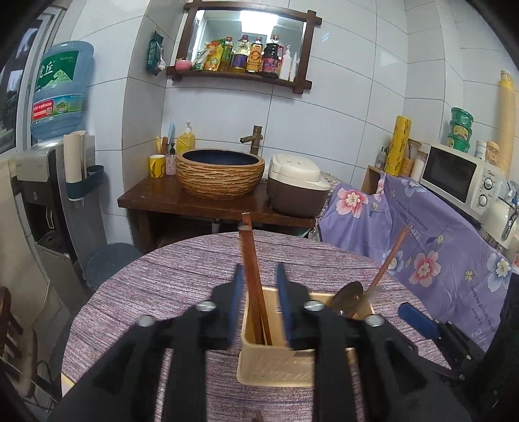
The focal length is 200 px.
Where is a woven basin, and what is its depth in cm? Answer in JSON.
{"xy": [220, 171], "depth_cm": 67.1}
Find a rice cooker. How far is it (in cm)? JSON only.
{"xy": [297, 185], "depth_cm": 64.8}
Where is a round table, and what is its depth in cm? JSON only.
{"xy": [162, 286], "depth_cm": 34.8}
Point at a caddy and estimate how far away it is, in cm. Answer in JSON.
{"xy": [276, 363], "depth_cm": 16.0}
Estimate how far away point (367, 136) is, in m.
1.047
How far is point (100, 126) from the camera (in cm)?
55.4
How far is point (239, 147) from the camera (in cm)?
105.0
